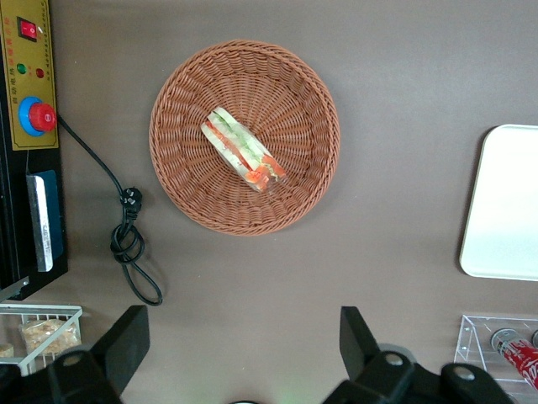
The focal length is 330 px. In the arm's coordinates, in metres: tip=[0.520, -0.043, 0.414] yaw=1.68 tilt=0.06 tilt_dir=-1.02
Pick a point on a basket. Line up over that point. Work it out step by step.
Basket: at (270, 90)
Where the gripper would land: (274, 192)
Error right in the image ≈ -0.006 m
Error up in the image ≈ 0.166 m
Image right, in the arm's axes = (cos(yaw), sin(yaw)) = (cos(1.68), sin(1.68)) = (-0.109, 0.994)
Image up, in the arm's axes = (-sin(yaw), cos(yaw)) = (-0.994, -0.109)
Move = error right × image right + error up × image up = -0.006 × (-0.109, 0.994) + 0.166 × (-0.994, -0.109) = (-0.164, -0.024) m
Goal = tip + move = (0.520, -0.043) + (-0.164, -0.024) = (0.356, -0.067) m
Length of the move = √((-0.164)² + (-0.024)²) = 0.166 m
Already lined up (within 0.02 m)? 0.166 ≥ 0.02, so no
